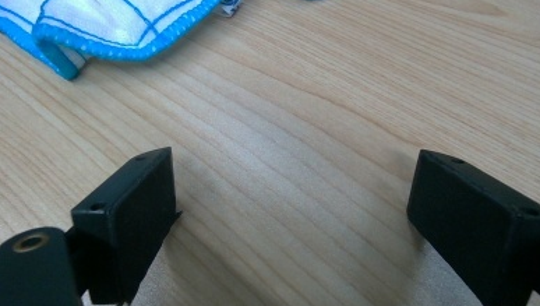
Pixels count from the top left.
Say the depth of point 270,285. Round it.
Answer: Estimated at 9 centimeters.
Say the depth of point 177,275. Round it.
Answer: Estimated at 9 centimeters.
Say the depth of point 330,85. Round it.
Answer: Estimated at 13 centimeters.
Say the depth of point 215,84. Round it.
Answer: Estimated at 13 centimeters.
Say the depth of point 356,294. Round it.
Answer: Estimated at 9 centimeters.
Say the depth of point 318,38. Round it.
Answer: Estimated at 14 centimeters.
